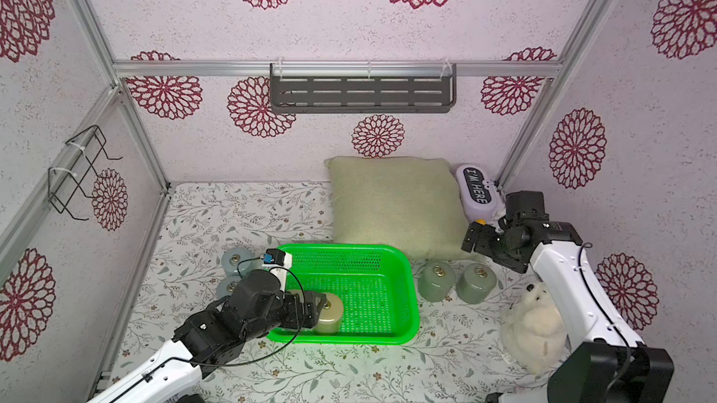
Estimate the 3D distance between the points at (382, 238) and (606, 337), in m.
0.561
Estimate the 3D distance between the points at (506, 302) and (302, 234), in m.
0.598
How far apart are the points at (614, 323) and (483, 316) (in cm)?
50.3
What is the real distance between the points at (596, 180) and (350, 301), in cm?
68.3
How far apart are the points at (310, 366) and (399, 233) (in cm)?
40.9
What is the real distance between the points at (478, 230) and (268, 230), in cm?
60.5
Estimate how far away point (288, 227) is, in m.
1.126
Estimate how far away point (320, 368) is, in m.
0.851
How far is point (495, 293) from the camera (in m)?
0.976
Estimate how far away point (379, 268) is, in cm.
99.6
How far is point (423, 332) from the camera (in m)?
0.906
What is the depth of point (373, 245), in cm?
95.7
